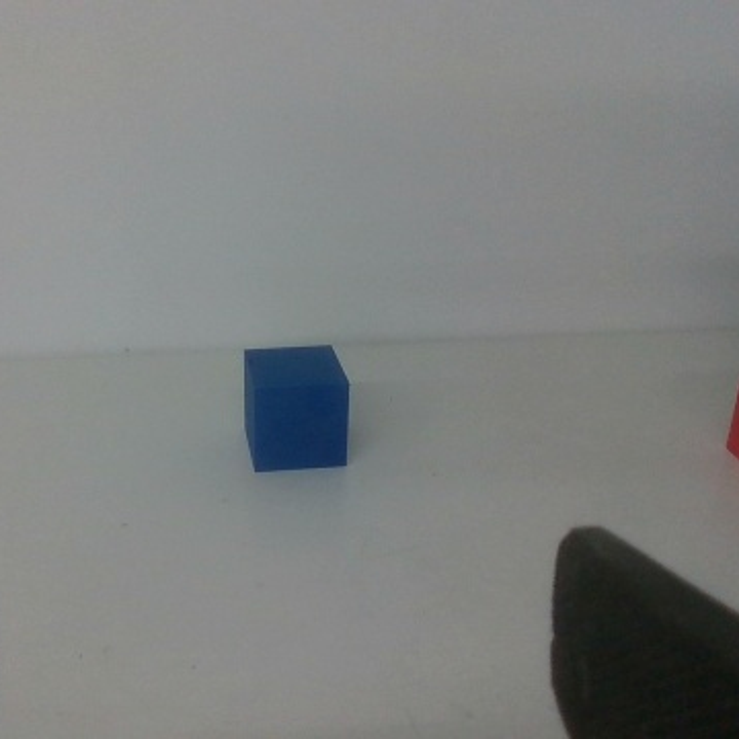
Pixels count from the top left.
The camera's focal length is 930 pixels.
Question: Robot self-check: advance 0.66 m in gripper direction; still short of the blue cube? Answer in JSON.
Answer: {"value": false}

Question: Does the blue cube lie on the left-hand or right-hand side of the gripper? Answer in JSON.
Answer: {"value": "right"}

